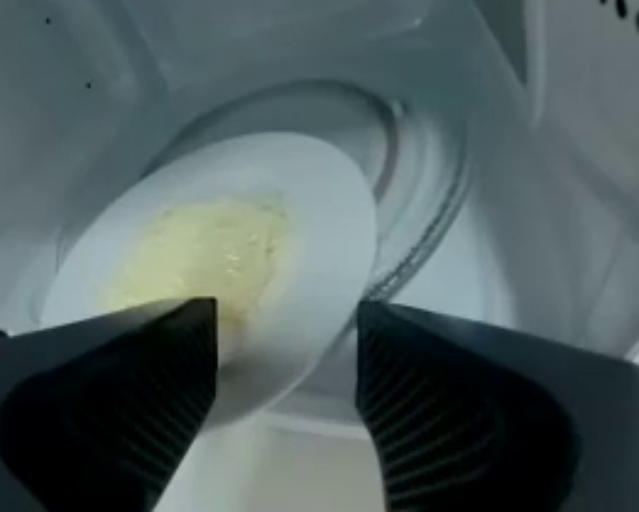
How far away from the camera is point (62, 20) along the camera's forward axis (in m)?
0.223

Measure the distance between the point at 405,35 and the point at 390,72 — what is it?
1.97 inches

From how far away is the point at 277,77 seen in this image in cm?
26.2

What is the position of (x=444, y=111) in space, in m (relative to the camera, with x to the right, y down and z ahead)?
(0.067, -0.072, 0.179)

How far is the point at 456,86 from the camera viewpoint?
18.3cm

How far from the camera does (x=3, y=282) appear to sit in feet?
0.669

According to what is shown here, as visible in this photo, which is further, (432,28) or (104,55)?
(104,55)

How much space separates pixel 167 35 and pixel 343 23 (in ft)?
0.562

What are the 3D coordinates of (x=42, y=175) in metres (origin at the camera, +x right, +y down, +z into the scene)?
(-0.210, -0.048, 0.236)

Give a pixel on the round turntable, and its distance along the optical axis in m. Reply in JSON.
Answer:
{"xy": [417, 158], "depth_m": 0.170}

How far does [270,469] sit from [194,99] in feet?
0.900

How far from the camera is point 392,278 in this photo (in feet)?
0.473

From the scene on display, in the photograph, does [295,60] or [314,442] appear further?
[295,60]

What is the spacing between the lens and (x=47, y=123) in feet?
0.780

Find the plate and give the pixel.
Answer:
(329, 211)

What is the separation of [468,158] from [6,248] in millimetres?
282

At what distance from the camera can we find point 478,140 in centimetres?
14.9

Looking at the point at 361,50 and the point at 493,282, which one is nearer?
the point at 493,282

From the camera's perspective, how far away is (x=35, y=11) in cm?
19.9
